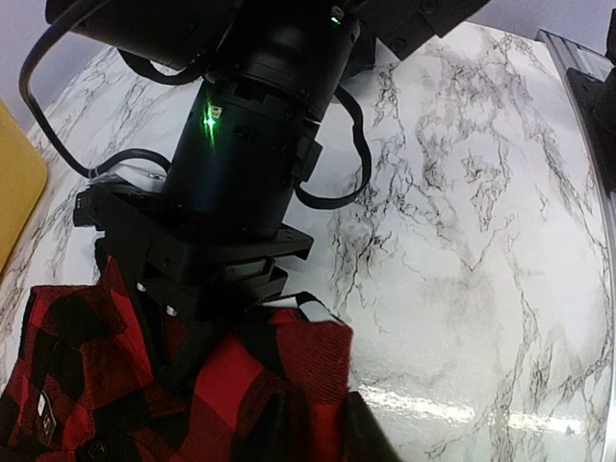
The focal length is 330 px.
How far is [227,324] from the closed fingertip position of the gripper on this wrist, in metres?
0.049

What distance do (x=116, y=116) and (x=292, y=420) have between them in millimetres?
366

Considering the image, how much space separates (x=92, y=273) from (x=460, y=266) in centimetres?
27.4

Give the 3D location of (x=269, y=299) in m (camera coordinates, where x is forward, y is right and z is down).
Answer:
(0.134, -0.019, 0.026)

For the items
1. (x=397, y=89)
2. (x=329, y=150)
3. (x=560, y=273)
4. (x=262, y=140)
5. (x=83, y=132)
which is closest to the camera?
(x=262, y=140)

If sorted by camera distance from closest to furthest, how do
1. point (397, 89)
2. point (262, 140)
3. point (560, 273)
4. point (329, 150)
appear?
point (262, 140)
point (560, 273)
point (329, 150)
point (397, 89)

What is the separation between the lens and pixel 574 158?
0.229 m

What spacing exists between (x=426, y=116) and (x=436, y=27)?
0.181 meters

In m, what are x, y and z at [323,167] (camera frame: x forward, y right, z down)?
(0.242, 0.007, -0.053)

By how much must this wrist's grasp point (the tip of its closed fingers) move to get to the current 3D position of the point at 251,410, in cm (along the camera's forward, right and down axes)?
(1.8, -2.5, 1.3)

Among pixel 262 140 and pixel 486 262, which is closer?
pixel 262 140

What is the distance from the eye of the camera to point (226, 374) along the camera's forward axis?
12.3cm

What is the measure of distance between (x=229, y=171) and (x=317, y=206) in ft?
0.374

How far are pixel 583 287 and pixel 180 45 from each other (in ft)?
0.905

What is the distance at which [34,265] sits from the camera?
0.229 meters

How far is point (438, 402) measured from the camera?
0.528 feet

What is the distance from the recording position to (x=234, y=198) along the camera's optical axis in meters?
0.118

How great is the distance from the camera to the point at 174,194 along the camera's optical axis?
12.0 cm

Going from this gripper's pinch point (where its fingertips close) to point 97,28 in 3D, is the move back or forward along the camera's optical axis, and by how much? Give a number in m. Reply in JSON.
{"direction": "back", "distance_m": 0.021}

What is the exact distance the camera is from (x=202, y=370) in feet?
0.437

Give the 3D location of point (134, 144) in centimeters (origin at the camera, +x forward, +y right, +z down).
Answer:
(28.0, -17.9, -9.2)

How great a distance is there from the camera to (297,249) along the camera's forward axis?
0.160 metres

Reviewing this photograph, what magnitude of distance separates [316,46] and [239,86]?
0.033 metres

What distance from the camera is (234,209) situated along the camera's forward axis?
11.9 cm

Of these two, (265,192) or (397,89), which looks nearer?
(265,192)

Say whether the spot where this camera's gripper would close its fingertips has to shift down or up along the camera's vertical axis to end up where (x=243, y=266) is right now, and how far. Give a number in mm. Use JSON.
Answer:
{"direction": "up", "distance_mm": 43}

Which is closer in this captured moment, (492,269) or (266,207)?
(266,207)
